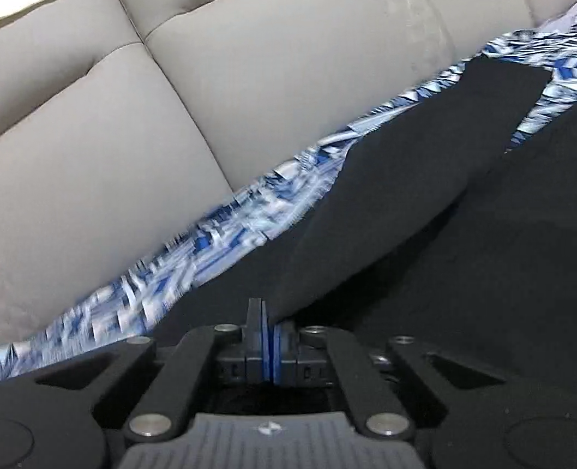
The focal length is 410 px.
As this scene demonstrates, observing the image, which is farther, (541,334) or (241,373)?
(541,334)

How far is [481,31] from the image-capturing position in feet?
1.762

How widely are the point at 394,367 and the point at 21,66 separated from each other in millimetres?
576

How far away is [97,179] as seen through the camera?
45.4 centimetres

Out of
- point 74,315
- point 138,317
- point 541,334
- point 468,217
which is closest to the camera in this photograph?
point 541,334

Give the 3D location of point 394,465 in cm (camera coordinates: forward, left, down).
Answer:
(4.9, -1.5, 3.3)

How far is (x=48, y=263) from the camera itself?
443 mm

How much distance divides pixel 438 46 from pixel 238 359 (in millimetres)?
577

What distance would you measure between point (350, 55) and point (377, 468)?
53.8cm

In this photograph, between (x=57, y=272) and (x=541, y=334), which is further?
(x=57, y=272)

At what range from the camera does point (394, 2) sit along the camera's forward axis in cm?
50.4

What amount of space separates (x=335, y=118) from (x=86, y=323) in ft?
1.282

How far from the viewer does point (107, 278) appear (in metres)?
0.473

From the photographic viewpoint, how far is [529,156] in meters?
0.223

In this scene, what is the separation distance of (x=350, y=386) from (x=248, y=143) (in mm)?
467

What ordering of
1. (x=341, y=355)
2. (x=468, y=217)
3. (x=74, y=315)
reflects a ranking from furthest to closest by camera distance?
1. (x=74, y=315)
2. (x=468, y=217)
3. (x=341, y=355)

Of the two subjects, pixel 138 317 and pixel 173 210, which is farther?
pixel 173 210

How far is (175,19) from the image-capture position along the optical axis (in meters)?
0.486

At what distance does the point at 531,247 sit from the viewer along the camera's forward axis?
6.79 inches

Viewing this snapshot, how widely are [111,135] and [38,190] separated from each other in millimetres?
117

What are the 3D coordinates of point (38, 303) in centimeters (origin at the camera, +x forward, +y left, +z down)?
(44.8, 32.2, 9.4)

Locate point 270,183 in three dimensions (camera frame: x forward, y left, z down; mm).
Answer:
(456, 20, -58)

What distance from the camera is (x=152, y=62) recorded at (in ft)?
1.611
